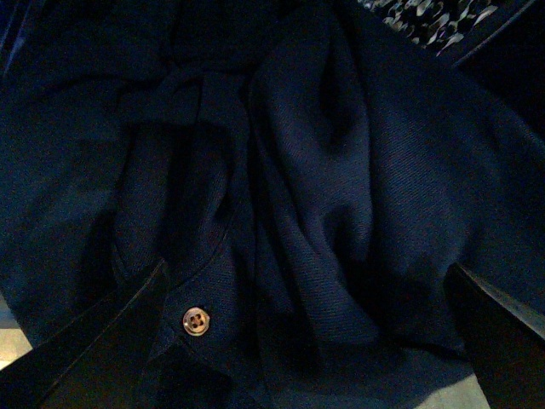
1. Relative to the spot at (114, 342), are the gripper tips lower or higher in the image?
higher
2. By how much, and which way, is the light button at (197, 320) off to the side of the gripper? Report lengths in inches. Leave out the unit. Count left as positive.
1.4
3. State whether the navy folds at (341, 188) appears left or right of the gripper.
right
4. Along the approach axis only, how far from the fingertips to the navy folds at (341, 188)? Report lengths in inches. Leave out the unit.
0.8
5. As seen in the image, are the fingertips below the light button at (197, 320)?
no
